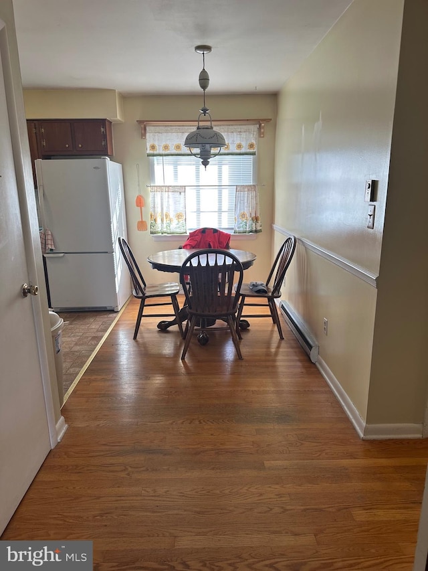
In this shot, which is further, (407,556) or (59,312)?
(59,312)

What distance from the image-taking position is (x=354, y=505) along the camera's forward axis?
1644mm

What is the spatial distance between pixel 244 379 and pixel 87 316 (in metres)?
2.25

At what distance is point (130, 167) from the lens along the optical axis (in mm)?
4684

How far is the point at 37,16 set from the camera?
232cm

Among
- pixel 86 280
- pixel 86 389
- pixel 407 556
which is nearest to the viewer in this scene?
pixel 407 556

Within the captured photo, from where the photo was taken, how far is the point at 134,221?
4832 millimetres

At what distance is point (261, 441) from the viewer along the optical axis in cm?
206

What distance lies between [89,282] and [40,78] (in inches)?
82.1

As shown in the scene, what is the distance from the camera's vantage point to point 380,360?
2.01m

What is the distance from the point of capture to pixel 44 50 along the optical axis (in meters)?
2.88

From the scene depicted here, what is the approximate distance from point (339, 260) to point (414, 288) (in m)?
0.55

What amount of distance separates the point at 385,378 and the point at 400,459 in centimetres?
41

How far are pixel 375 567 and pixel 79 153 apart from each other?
4.42m

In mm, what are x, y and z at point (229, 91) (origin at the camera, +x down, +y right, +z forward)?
(-2242, 182, 4316)

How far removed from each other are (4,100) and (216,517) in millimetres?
2012

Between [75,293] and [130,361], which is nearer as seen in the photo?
[130,361]

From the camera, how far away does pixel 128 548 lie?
1459mm

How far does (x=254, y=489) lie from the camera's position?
5.68 feet

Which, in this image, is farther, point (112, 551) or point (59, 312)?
point (59, 312)

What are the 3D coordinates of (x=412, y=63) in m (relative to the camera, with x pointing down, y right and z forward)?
(-1.00, 0.90, 1.69)

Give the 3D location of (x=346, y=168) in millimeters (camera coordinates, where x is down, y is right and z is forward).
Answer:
(-727, 824, 2318)

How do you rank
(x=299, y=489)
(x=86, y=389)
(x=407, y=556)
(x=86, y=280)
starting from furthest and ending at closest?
1. (x=86, y=280)
2. (x=86, y=389)
3. (x=299, y=489)
4. (x=407, y=556)
